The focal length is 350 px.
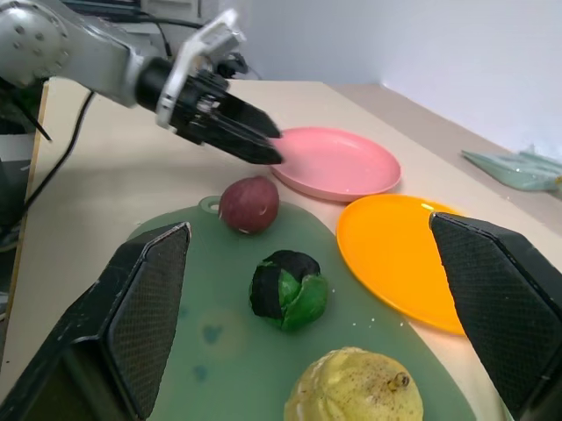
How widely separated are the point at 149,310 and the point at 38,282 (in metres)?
0.269

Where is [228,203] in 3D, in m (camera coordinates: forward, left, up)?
(0.317, 0.044, 0.005)

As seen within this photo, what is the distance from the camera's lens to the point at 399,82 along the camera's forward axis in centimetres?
83.5

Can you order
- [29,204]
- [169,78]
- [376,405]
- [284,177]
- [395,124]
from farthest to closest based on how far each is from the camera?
[395,124], [284,177], [29,204], [169,78], [376,405]

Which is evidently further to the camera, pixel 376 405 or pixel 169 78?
pixel 169 78

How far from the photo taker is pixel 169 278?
0.082 m

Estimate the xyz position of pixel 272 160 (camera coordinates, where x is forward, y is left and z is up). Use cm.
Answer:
(32.4, 0.4, 4.6)

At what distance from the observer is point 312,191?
1.367 feet

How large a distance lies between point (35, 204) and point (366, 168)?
0.413m

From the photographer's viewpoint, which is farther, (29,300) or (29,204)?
(29,204)

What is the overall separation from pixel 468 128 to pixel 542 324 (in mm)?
760

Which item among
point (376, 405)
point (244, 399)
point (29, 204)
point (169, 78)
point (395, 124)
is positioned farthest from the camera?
point (395, 124)

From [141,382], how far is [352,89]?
877 mm

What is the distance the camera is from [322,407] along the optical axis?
16.6 cm

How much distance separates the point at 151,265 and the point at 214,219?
0.294m

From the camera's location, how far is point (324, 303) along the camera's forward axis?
0.834 feet

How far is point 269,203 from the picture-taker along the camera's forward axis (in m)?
0.333

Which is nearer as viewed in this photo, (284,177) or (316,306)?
(316,306)

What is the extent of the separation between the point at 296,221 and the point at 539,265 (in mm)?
318

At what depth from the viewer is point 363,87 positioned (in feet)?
2.872

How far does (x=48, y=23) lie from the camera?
0.248 meters

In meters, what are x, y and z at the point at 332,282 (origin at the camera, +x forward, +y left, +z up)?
(0.312, -0.050, -0.067)

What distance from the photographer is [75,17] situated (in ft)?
0.874
